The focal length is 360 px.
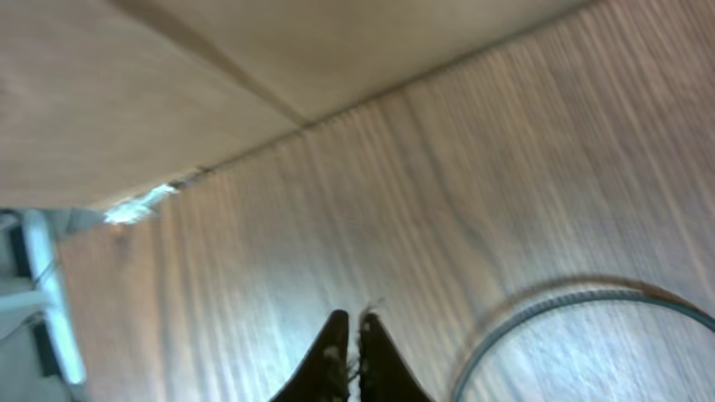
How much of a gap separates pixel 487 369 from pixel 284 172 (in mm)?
146

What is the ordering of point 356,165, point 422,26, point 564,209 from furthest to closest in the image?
point 356,165 → point 564,209 → point 422,26

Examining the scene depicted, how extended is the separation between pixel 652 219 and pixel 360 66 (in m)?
0.14

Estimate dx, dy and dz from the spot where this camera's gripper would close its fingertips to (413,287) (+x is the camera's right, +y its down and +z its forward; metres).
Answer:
(0.029, 0.010, 0.089)

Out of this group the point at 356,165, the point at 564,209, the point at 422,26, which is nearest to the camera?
the point at 422,26

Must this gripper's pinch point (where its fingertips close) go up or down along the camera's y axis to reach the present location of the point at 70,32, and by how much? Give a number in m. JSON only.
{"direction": "up", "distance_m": 0.079}

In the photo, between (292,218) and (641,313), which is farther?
(292,218)

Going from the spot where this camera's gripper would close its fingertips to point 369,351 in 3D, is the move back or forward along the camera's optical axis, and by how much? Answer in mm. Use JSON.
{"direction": "back", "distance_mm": 26}

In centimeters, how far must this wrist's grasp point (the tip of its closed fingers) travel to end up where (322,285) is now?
10.4

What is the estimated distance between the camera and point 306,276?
0.655ft

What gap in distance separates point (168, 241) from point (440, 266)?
0.17m

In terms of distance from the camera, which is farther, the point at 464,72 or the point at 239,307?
the point at 239,307

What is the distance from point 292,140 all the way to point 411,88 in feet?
0.23

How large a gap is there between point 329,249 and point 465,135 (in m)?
0.09

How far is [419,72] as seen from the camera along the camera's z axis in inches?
7.19

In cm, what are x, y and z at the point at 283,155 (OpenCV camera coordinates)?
(-4.3, -2.6, 20.7)

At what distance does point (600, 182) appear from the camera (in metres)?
0.16

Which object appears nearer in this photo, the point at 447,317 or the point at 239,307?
the point at 447,317

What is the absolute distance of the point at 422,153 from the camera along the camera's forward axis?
186 millimetres

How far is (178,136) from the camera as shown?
0.17 m

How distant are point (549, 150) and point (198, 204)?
0.643ft

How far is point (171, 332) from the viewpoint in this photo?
0.728 ft

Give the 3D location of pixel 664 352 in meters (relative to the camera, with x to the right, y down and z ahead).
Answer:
(0.132, 0.065, 0.155)

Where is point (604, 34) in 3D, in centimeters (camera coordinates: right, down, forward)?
(11.4, -7.8, 16.6)

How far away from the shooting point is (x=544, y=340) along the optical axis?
0.17 meters

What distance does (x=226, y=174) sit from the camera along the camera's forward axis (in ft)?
0.71

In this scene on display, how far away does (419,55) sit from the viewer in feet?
0.54
